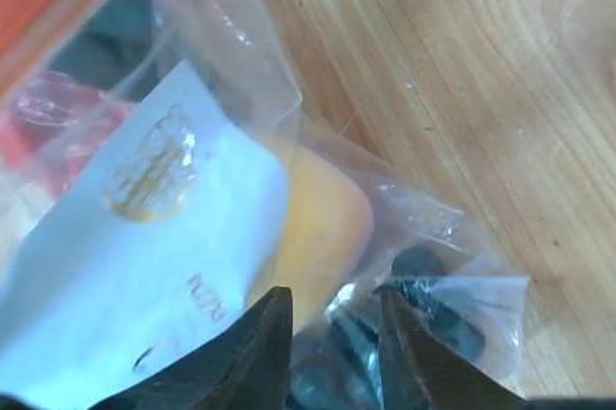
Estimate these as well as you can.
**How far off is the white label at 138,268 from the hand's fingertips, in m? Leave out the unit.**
0.050

